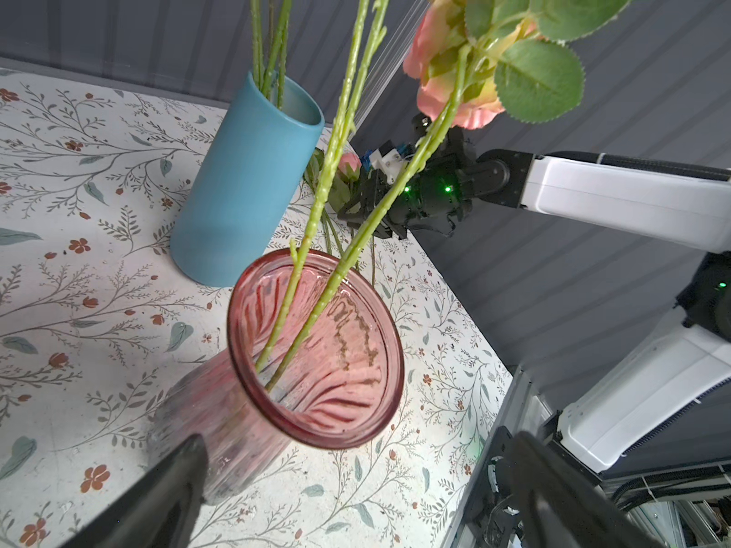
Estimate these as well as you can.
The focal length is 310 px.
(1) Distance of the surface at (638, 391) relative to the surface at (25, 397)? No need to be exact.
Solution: The real-world distance between the surface at (25, 397) and the surface at (638, 391) is approximately 0.56 m.
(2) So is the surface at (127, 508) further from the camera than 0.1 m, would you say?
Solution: no
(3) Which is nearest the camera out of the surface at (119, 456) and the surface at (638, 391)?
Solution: Comparing the surface at (119, 456) with the surface at (638, 391), the nearer to the camera is the surface at (119, 456).
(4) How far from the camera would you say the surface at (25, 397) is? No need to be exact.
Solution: Along the camera's viewing axis, the surface at (25, 397) is 0.22 m out.
